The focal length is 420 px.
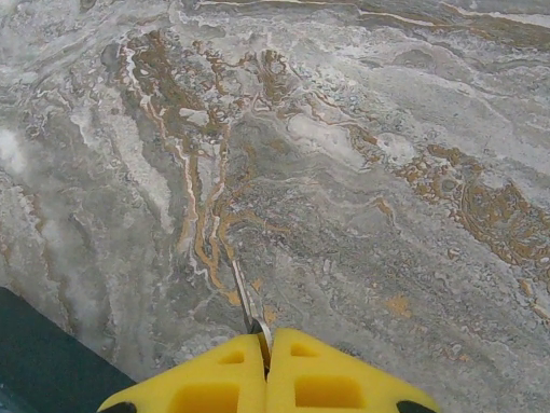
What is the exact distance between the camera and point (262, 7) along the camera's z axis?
8.55 inches

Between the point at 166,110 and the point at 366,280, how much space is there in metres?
0.12

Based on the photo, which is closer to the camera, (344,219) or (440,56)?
(344,219)

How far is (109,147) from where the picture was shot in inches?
7.83

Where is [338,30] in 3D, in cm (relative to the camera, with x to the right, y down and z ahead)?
(3.1, -8.6, 20.5)

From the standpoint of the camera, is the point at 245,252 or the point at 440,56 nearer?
the point at 245,252

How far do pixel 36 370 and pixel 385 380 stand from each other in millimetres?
111

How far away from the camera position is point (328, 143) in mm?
185

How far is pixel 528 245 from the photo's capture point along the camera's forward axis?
0.523 feet

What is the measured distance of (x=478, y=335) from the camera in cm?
15.1

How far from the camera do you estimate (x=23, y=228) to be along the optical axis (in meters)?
0.19

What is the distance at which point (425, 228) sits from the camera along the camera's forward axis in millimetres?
167

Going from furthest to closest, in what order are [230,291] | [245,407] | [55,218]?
1. [55,218]
2. [230,291]
3. [245,407]

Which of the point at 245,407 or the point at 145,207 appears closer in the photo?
the point at 245,407

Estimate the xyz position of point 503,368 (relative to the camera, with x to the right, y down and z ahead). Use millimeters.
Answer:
(78, 55, 146)

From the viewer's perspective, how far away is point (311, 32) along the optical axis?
20.7 cm

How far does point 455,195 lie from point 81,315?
16.0 centimetres

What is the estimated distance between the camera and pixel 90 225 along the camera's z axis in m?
0.19

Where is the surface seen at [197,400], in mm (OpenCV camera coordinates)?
(-13, 34, 73)

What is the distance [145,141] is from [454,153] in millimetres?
138

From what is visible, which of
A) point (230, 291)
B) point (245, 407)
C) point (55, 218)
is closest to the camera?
point (245, 407)

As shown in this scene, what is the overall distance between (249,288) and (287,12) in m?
0.14
